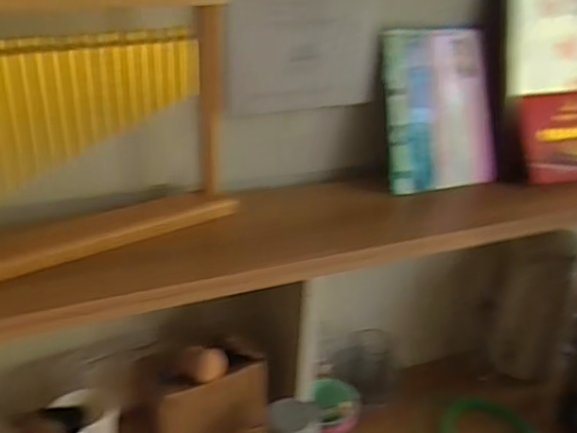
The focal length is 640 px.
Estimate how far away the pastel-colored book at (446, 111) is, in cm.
89.4
